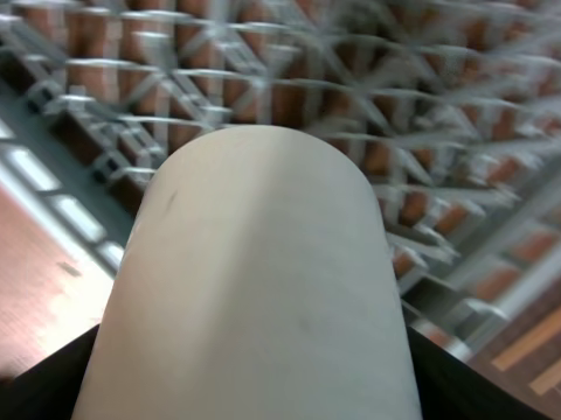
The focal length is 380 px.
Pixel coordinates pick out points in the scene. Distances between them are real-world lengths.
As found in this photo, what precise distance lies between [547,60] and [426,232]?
179 millimetres

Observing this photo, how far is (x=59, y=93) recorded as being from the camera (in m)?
0.273

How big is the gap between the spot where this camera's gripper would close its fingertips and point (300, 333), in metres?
0.030

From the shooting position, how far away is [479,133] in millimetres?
331

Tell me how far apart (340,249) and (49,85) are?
0.925ft

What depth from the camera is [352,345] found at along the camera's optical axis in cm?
7.2

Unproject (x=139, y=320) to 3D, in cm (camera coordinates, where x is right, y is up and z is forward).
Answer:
(-2.7, -2.1, 7.1)

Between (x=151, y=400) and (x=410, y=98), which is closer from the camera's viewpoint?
(x=151, y=400)

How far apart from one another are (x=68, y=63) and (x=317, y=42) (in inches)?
7.47

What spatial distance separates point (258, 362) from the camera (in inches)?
2.54

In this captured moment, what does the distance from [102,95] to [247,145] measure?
0.758 feet

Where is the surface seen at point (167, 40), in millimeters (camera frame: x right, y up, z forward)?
(-85, 127, 279)

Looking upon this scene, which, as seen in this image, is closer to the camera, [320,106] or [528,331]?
[320,106]

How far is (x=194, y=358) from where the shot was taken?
0.064 meters

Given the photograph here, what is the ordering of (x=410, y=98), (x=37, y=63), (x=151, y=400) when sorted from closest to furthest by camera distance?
(x=151, y=400) → (x=37, y=63) → (x=410, y=98)

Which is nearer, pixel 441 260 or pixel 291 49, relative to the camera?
pixel 291 49

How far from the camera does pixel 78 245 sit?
0.220m

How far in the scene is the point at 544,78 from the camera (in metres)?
0.336

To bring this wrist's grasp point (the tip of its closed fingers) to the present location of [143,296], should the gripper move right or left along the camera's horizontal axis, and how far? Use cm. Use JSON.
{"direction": "left", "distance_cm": 2.0}

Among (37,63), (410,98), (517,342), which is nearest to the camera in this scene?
(37,63)

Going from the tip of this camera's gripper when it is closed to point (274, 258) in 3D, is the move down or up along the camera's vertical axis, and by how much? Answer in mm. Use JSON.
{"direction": "up", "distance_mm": 24}

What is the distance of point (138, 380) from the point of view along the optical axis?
0.208 feet

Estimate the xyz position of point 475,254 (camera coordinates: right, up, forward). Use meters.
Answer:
(0.151, -0.035, 0.305)

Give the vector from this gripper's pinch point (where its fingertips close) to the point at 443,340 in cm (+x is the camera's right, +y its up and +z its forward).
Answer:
(11.6, -5.3, 16.5)

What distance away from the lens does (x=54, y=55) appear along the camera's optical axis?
269 mm

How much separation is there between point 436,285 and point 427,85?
16.2 centimetres

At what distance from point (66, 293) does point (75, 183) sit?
10.1 cm
